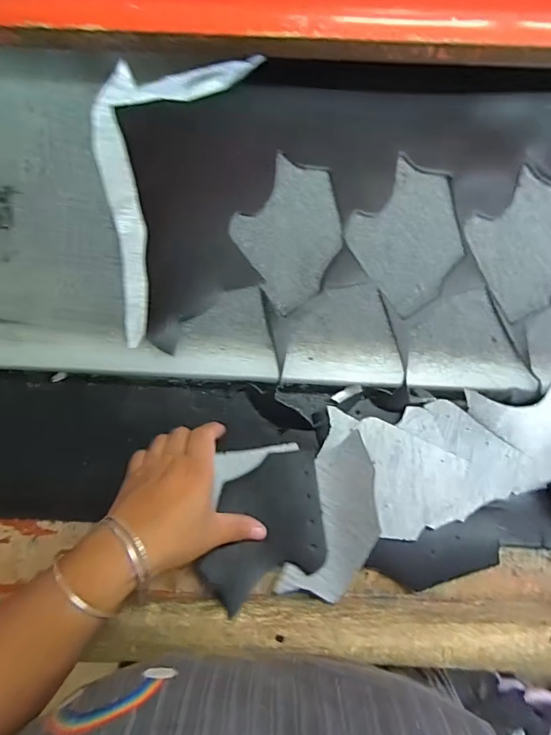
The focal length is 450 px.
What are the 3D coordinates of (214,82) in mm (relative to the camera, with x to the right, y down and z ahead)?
(-61, -283, 451)

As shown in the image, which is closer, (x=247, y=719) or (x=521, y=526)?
(x=247, y=719)

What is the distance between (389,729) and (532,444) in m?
0.304

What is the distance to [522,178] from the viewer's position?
45.3 centimetres

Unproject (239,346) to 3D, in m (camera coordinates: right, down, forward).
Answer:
(-0.033, -0.019, 0.427)

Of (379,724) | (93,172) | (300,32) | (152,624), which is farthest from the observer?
(93,172)

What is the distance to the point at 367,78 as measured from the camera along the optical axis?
47.2cm

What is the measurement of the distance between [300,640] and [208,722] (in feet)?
0.577

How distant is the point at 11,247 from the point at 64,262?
0.052 meters

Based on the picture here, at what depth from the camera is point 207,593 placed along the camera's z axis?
0.400 metres

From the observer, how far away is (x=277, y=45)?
423mm

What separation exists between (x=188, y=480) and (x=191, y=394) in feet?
0.333

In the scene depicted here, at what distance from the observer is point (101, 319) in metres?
0.419

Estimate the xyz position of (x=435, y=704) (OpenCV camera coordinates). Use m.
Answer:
(0.082, 0.173, 0.234)

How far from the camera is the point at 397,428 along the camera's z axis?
1.435 ft

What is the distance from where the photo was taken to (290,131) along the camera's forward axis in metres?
0.454

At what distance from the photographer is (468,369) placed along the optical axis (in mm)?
426

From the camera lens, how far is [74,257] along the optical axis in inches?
16.91

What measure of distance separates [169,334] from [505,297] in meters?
0.322

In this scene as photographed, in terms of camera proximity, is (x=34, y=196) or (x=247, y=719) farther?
(x=34, y=196)

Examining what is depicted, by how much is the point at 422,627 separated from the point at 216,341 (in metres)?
0.303

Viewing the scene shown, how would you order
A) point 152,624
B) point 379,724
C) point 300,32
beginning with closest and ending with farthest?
point 379,724
point 152,624
point 300,32

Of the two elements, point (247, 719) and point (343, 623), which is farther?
point (343, 623)
